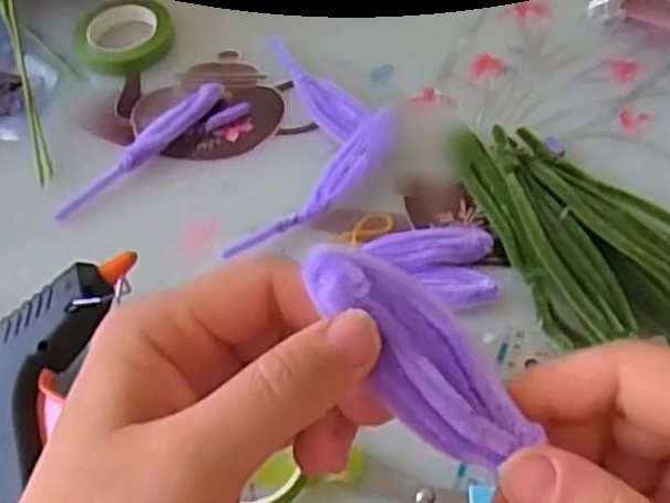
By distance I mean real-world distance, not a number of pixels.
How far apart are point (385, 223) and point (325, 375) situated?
24.5 centimetres

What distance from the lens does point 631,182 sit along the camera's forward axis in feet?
1.420

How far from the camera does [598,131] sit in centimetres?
45.9

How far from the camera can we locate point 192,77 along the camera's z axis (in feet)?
1.689

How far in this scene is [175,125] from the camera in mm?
473

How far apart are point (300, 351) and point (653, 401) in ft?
0.277

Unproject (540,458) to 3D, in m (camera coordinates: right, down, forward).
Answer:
(0.048, 0.048, 0.182)

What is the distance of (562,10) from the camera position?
532 millimetres

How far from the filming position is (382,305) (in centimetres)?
19.5

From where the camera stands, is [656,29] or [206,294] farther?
[656,29]

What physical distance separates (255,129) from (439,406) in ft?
1.048

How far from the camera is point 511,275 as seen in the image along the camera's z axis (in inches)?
15.51

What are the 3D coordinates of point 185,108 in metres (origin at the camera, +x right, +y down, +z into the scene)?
(-0.094, -0.090, 0.482)

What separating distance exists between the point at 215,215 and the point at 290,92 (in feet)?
0.340

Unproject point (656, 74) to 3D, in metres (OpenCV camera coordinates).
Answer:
(0.198, -0.109, 0.480)

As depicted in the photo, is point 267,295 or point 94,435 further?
point 267,295

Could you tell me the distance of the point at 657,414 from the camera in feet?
0.602

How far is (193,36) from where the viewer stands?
53.3cm

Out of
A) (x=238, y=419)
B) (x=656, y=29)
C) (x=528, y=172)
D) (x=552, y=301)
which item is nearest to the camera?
(x=238, y=419)

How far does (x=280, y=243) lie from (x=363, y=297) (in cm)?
22.7

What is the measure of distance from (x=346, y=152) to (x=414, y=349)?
0.858ft

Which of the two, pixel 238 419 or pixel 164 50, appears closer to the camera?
pixel 238 419

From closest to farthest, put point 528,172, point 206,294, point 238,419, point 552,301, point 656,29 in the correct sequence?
1. point 238,419
2. point 206,294
3. point 552,301
4. point 528,172
5. point 656,29
